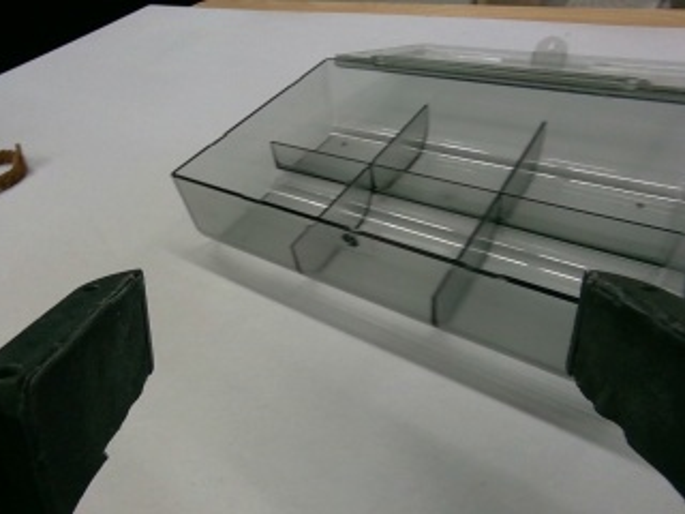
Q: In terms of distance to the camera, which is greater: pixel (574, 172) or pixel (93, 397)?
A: Pixel (574, 172) is more distant.
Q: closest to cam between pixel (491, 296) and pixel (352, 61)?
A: Pixel (491, 296) is nearer.
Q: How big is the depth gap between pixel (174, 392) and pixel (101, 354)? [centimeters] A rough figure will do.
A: My estimate is 10 centimeters.
